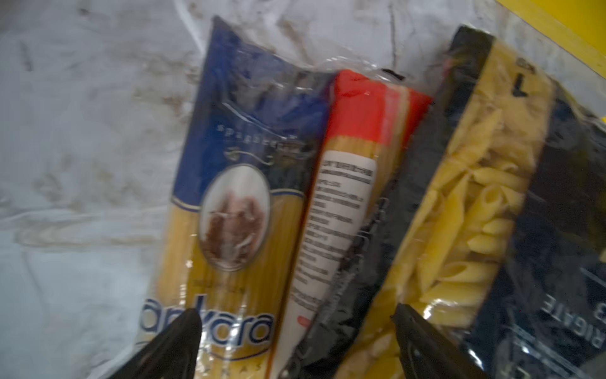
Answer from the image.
From the camera's view, the space between the dark-blue ankara pack near x=236, y=210 and the red-ended pack near x=354, y=183 lies on which side of the dark-blue ankara pack near x=236, y=210, right or left? Answer: right
After releasing the dark-blue ankara pack near x=236, y=210, which way in the camera image should the wrist move to get to the red-ended pack near x=354, y=183, right or left? Answer: right
